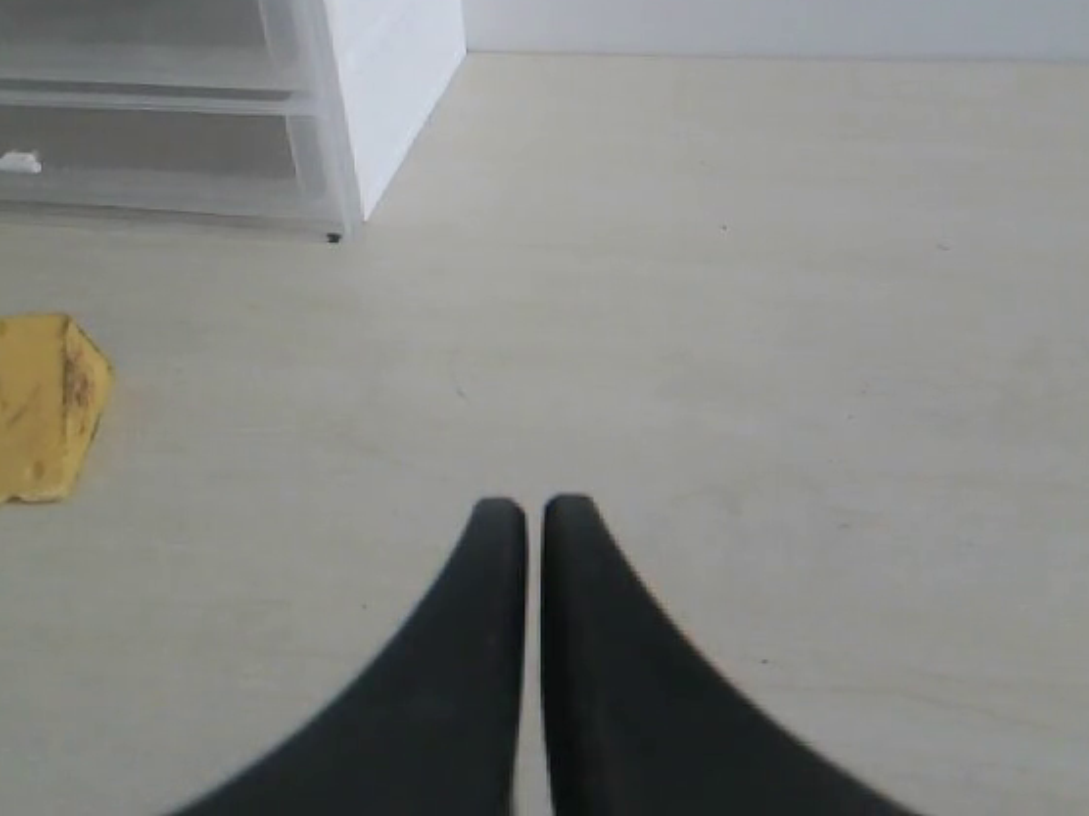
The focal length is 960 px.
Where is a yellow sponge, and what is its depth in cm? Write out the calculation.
Location: (36, 408)
Opposite edges: (44, 314), (44, 501)
Size in pixels = 501 - 314 = 187 px
Physical size ≈ 7.2 cm
Depth = focal length × physical size / size in pixels = 960 × 7.2 / 187 = 37.0 cm
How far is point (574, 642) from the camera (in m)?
0.09
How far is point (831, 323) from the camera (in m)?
0.42
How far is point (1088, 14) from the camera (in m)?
0.60
